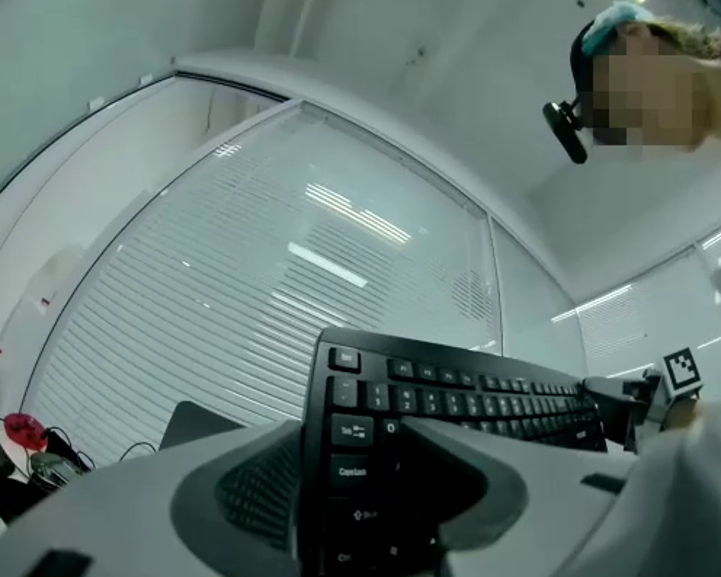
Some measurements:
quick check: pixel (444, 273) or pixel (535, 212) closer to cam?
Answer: Pixel (444, 273)
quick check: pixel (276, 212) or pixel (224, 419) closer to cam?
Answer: Pixel (224, 419)
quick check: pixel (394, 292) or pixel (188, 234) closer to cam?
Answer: Pixel (188, 234)
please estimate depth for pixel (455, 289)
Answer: 0.778 meters
